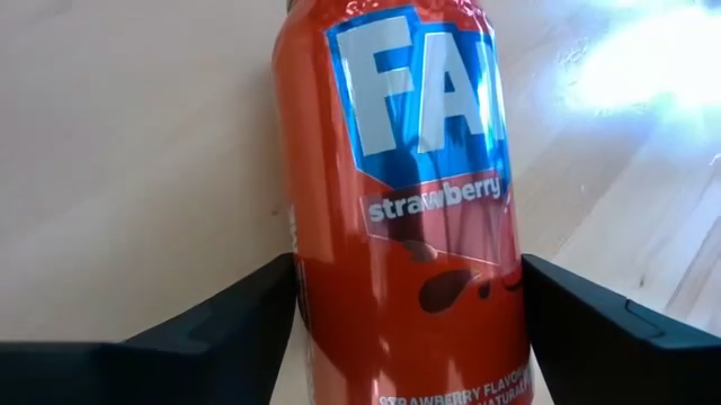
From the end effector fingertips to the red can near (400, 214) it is 1.5in.
